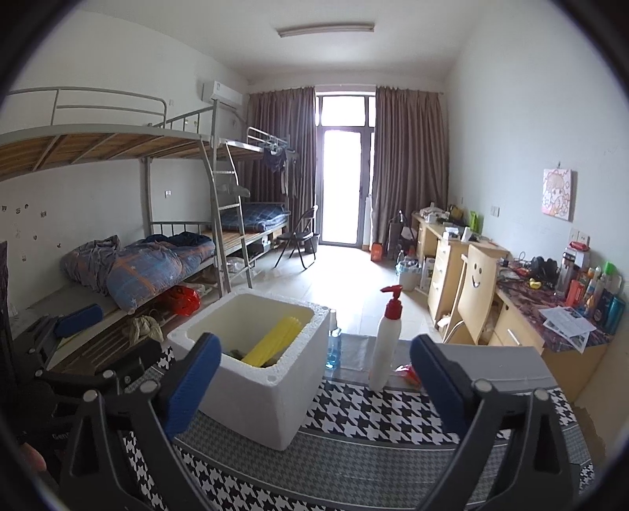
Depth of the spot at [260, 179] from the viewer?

3.824 metres.

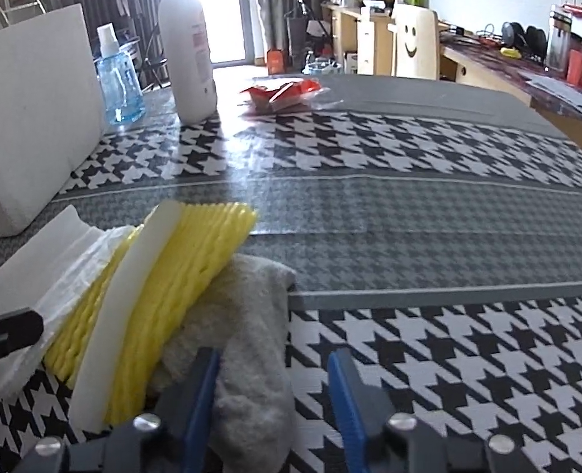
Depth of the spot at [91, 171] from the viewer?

0.278 metres.

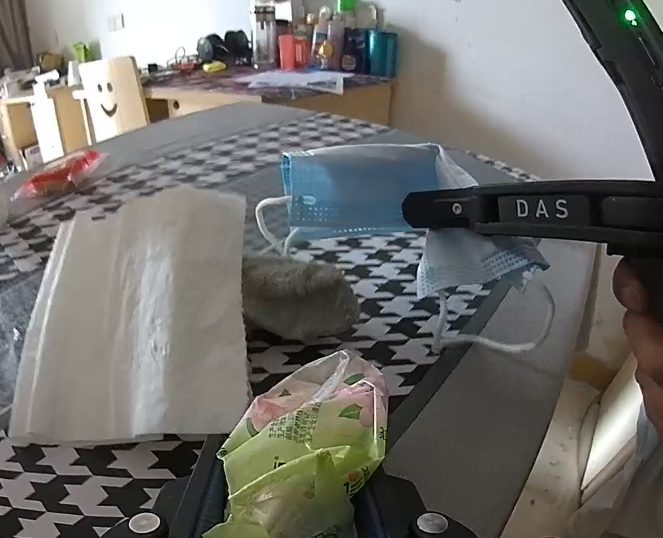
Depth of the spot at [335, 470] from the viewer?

0.082 metres.

